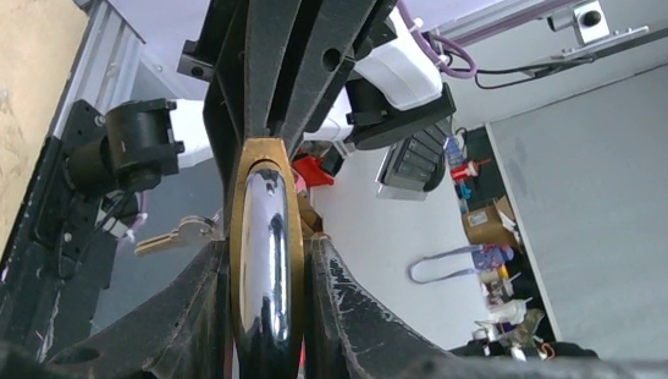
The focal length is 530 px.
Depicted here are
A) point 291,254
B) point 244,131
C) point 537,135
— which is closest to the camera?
point 291,254

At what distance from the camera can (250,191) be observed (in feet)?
0.38

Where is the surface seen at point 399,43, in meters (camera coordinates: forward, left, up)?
(0.430, -0.054, 0.120)

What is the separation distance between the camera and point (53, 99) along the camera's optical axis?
23.53 inches

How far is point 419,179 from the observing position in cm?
98.8

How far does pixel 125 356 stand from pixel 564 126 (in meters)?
3.41

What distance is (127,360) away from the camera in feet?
0.22

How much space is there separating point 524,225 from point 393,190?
2.28 meters

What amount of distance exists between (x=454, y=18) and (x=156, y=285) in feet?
1.94

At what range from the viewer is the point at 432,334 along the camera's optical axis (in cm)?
270.4

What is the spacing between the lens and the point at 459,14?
0.81 meters

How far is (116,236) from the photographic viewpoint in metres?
0.62

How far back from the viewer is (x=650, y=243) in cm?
267.7

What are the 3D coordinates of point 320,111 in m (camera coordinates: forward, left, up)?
(0.262, 0.007, 0.039)

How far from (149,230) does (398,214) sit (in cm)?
250.2

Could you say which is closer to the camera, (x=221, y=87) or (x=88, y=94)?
(x=221, y=87)

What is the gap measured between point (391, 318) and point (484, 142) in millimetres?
3339

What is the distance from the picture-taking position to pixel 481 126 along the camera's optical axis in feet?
11.03

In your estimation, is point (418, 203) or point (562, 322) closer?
point (562, 322)

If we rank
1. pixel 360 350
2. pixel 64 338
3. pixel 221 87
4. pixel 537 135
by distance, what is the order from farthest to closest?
pixel 537 135
pixel 64 338
pixel 221 87
pixel 360 350

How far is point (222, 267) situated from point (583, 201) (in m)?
3.09

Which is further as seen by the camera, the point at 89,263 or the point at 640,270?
the point at 640,270

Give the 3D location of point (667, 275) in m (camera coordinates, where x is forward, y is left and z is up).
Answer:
(2.583, -1.569, -0.403)
